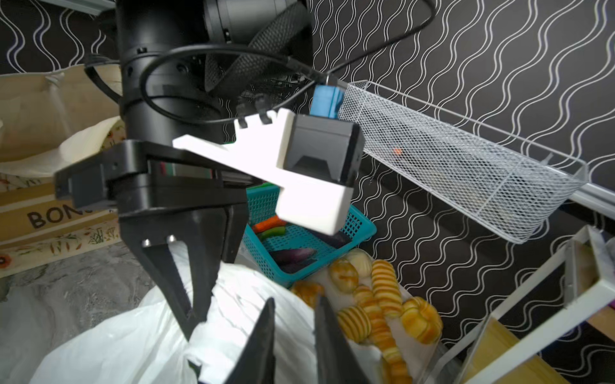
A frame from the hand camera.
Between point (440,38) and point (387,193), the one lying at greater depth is point (387,193).
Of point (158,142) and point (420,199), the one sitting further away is point (420,199).
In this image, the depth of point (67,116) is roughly 0.356 m.
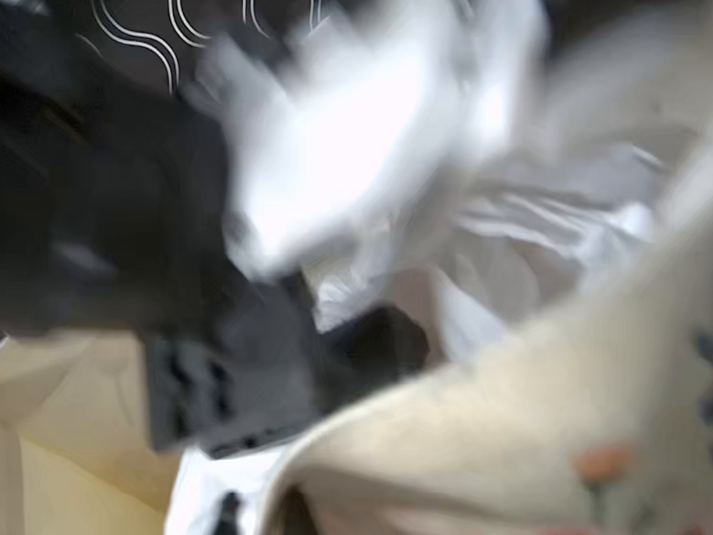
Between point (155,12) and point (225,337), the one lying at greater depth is point (155,12).
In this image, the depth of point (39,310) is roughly 0.075 m.
